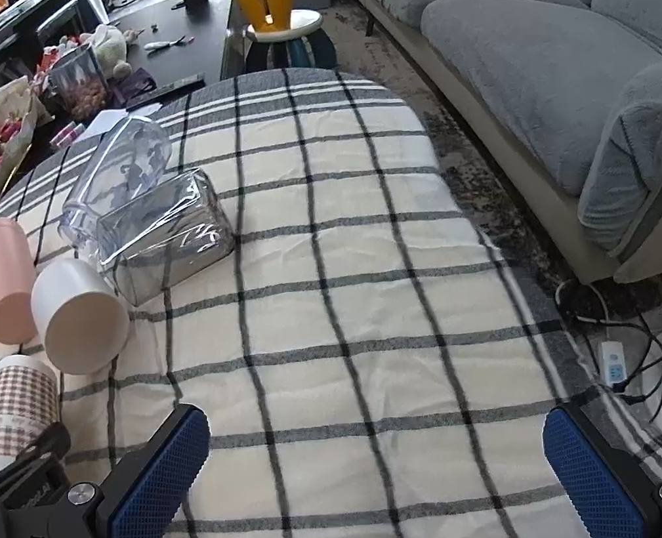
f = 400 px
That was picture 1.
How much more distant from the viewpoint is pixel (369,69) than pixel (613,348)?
0.745 meters.

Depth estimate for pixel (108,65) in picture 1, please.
0.767 meters.

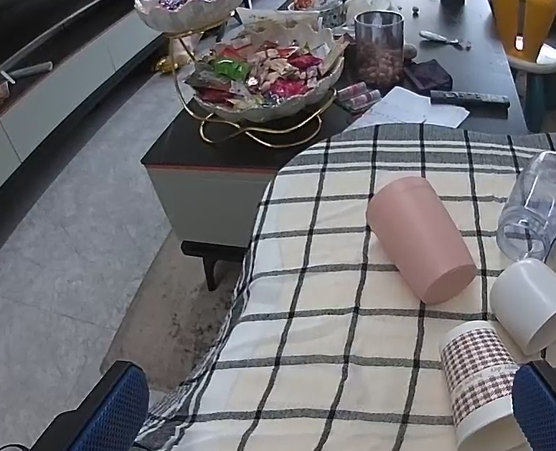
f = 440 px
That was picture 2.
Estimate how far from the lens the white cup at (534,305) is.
0.304 meters.

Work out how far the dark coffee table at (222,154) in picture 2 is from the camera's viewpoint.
0.774 meters.

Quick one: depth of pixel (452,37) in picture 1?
0.784 meters.

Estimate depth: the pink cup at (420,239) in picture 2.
0.374 meters.

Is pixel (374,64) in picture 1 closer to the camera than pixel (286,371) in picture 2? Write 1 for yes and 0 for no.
0

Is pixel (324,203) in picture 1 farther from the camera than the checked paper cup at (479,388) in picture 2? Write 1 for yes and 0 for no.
1

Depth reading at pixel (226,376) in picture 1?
0.249 meters.

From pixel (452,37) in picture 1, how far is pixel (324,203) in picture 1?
0.718 meters.

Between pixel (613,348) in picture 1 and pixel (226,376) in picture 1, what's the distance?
0.754 meters.

